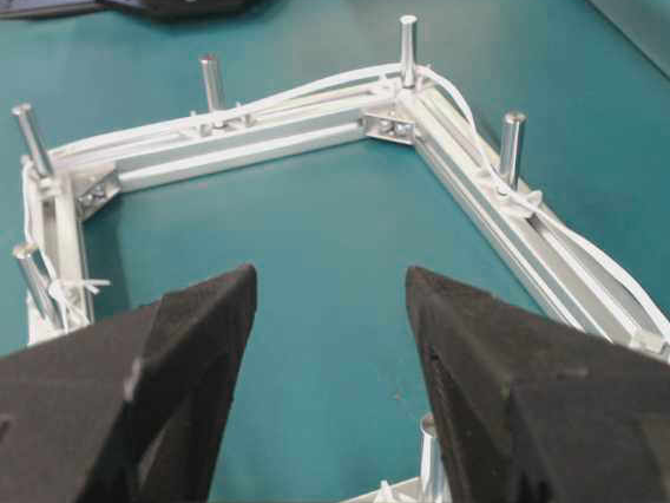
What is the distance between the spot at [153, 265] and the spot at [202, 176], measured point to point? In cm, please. 9.6 centimetres.
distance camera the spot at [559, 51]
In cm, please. 66.3 centimetres.
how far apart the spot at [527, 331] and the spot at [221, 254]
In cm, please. 37.6 centimetres.
